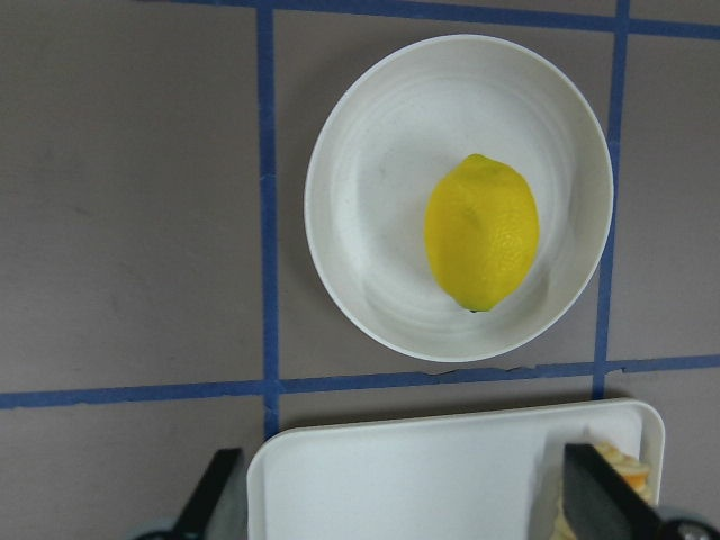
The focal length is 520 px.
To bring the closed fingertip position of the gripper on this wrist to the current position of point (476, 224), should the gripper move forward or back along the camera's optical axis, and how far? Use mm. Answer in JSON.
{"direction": "forward", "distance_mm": 122}

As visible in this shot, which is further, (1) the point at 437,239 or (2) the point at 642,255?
(2) the point at 642,255

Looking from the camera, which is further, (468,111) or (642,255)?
(642,255)

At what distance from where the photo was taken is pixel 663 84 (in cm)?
35.8

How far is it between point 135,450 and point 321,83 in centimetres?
25.9

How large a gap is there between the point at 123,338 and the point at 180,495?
0.369 feet

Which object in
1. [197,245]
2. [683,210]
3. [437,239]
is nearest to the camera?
[437,239]

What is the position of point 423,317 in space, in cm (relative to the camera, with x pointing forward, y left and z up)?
(34.8, -4.1, -3.2)

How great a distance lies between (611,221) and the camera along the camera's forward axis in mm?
367

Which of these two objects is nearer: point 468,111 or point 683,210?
point 468,111

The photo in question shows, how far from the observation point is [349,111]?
1.007 feet

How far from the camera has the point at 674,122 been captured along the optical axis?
36.4 centimetres

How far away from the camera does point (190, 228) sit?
319 millimetres

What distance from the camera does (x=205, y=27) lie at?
0.992 ft

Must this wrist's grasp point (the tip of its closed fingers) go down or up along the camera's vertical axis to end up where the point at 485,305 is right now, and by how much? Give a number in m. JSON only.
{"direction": "up", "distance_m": 0.037}

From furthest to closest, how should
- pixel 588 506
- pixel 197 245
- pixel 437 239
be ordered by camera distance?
1. pixel 197 245
2. pixel 437 239
3. pixel 588 506

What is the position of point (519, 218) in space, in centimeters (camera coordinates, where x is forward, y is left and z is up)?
(28.4, -8.5, 2.8)

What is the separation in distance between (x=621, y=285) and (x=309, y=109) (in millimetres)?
251

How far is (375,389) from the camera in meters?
0.357

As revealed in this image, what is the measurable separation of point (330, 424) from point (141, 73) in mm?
248

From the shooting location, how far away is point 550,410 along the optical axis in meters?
0.368

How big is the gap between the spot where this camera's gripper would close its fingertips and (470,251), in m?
0.152

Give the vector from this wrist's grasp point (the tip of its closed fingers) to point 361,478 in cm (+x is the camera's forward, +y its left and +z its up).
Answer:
(20.3, 1.2, -8.7)

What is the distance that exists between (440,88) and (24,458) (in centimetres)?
34.7

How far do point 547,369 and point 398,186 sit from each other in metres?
0.173

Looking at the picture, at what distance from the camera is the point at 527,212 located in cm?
28.7

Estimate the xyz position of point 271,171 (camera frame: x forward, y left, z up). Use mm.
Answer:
(322, 56, 61)
